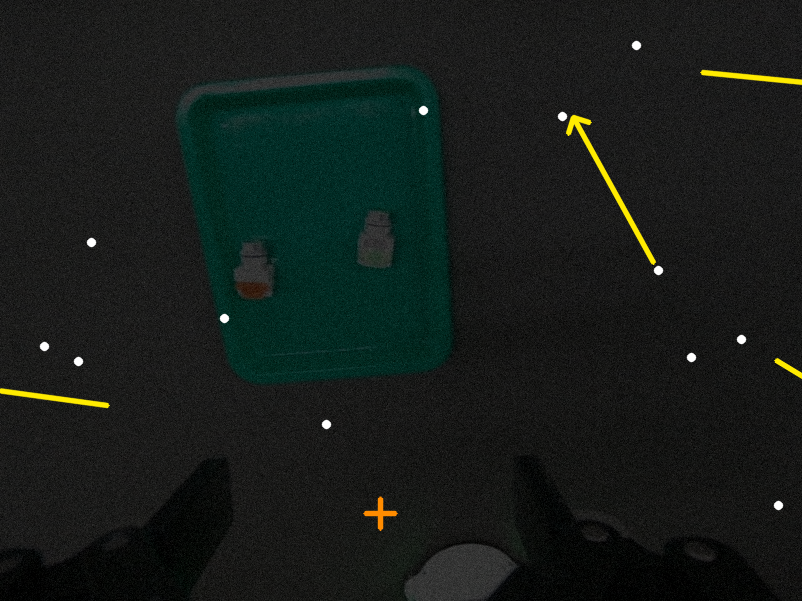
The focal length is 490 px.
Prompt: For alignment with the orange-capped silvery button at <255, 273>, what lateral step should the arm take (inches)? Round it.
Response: 6 left

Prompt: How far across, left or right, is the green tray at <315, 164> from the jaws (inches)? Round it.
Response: 3 left

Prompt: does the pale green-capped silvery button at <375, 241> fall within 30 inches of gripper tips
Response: Yes

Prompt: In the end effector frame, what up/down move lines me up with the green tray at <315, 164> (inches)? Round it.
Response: 7 up

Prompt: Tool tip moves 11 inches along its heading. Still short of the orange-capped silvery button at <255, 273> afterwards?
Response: Yes

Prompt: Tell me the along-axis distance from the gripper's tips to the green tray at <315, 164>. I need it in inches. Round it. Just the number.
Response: 15

